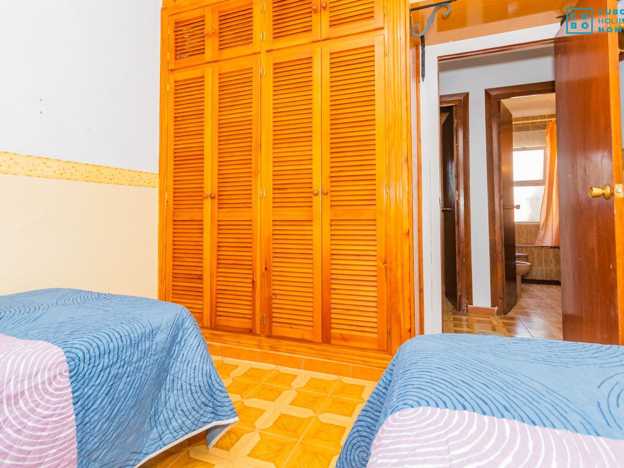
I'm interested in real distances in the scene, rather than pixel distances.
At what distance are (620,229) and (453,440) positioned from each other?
60.1 inches

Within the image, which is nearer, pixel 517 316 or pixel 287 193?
pixel 287 193

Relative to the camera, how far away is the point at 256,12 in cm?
211

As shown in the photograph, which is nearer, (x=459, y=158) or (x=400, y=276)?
(x=400, y=276)

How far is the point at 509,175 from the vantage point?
3970 mm

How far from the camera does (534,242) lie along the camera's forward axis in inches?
226

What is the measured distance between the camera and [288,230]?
2.04m

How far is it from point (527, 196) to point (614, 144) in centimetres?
501

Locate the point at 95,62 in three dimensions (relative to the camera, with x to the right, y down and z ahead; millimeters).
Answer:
(-1263, -1004, 1891)

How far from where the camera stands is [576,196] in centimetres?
185

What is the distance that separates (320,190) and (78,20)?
1638 millimetres

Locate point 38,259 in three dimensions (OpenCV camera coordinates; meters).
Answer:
(-1.35, 0.13, 1.59)

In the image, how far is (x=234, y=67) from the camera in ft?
7.06

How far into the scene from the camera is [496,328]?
3.03 meters

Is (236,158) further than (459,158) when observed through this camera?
No

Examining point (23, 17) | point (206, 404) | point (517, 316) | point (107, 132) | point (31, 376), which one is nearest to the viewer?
point (31, 376)

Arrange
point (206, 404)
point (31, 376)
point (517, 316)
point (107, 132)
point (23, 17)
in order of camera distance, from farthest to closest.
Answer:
point (517, 316), point (107, 132), point (23, 17), point (206, 404), point (31, 376)

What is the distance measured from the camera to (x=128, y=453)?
0.94 m

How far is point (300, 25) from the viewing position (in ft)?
6.63

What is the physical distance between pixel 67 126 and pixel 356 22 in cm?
171

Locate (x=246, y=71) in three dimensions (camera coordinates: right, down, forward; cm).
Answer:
(-43, -105, 213)

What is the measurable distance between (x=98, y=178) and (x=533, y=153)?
6.49 meters

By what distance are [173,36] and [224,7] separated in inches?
17.4
